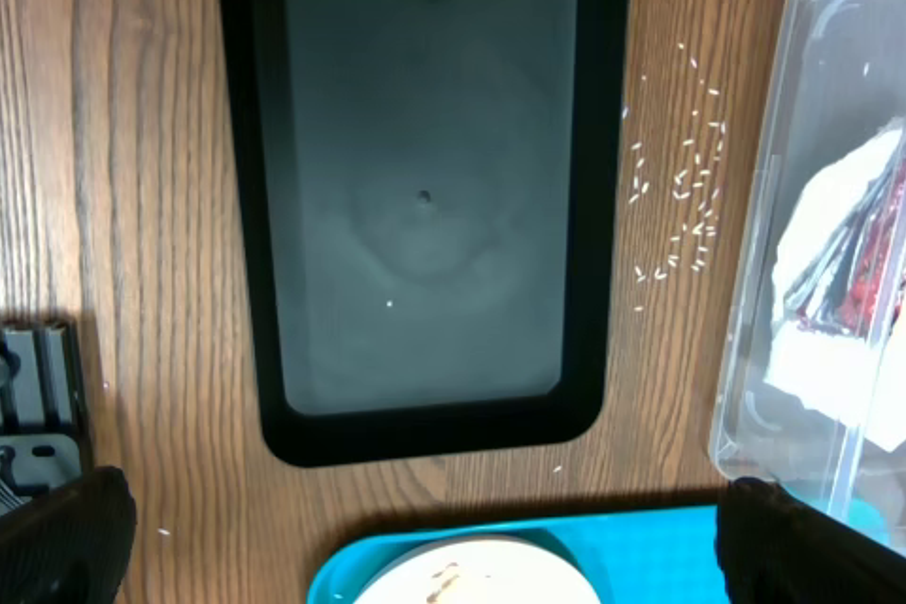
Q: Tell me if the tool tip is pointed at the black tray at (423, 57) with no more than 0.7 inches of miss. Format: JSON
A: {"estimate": false}
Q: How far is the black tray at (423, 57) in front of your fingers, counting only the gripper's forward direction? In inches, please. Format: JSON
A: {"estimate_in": 10.4}
